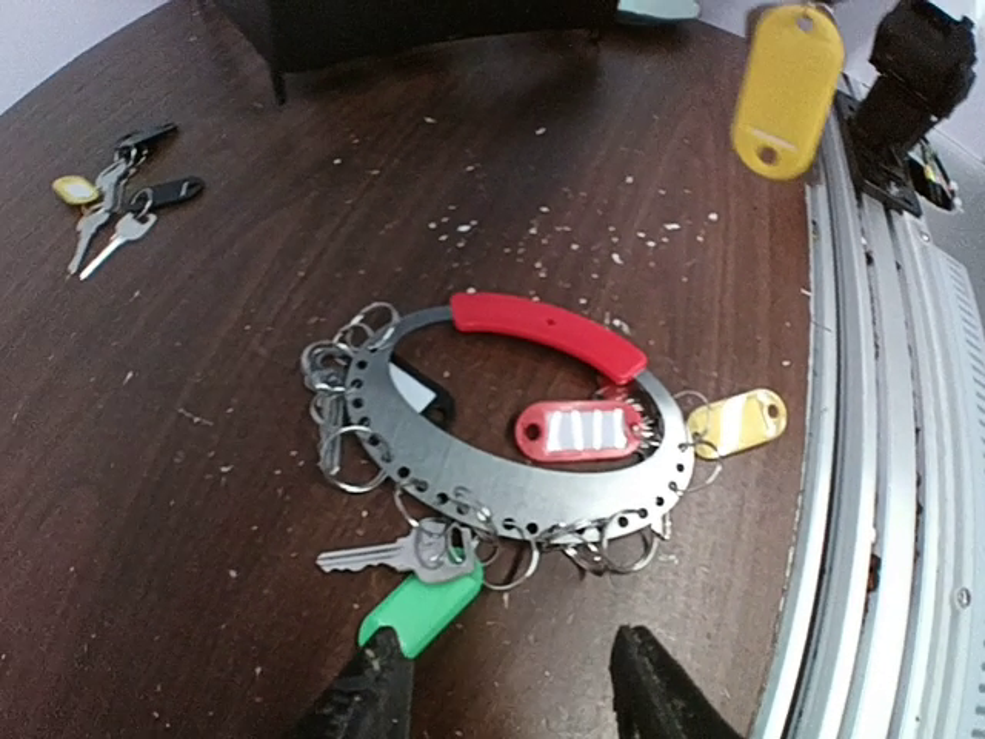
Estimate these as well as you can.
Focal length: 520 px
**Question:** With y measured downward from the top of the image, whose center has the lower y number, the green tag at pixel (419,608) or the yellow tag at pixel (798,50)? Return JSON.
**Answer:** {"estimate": "the yellow tag"}

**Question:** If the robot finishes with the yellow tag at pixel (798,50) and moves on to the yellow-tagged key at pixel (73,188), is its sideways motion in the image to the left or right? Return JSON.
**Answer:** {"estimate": "left"}

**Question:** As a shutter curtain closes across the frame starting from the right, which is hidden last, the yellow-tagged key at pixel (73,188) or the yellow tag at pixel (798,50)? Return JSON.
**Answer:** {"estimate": "the yellow-tagged key"}

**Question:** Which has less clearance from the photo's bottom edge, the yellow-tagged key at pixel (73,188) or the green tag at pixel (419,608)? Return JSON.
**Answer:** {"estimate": "the green tag"}

